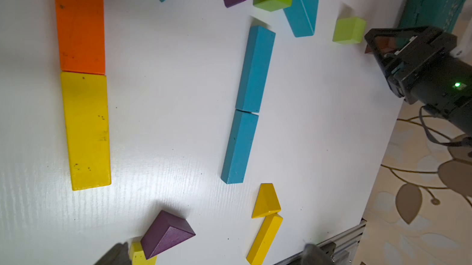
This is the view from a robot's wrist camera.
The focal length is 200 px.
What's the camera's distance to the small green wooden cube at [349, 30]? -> 29.8 centimeters
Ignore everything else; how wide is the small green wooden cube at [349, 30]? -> 4.2 centimeters
